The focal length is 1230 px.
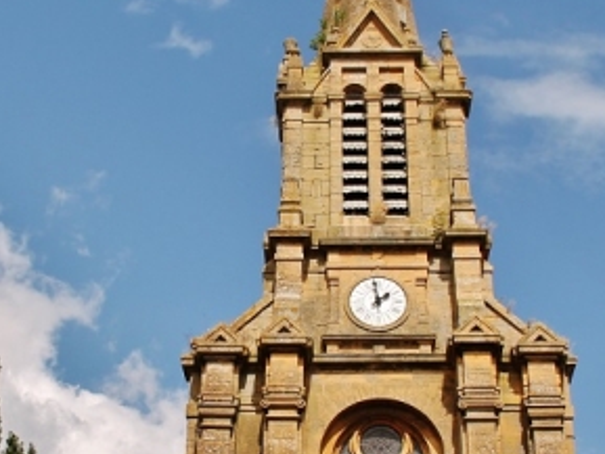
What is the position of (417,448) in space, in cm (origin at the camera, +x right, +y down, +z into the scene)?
(248, 477, 2638)

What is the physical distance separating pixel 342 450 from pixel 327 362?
1.92 meters

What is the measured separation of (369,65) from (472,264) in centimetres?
691

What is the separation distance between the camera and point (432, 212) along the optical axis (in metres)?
30.2

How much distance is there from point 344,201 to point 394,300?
3.25 meters

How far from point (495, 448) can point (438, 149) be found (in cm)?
890

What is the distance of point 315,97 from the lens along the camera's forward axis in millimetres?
31938

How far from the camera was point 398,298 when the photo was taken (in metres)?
28.5

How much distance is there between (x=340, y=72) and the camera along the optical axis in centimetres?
3269

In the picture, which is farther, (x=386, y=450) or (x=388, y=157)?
(x=388, y=157)

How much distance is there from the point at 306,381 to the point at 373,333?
7.00ft

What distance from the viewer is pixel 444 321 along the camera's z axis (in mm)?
28305

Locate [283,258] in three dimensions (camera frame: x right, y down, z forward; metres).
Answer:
(-0.44, 0.74, 28.79)

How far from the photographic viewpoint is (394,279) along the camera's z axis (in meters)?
28.8

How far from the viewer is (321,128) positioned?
31539mm

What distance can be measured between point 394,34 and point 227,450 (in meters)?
13.1

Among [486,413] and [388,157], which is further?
[388,157]

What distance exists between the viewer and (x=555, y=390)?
26037 mm

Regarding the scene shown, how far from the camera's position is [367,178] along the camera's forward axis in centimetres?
3090

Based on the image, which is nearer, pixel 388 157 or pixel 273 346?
pixel 273 346

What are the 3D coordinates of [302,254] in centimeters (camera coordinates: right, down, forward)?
(0, 64, 2894)
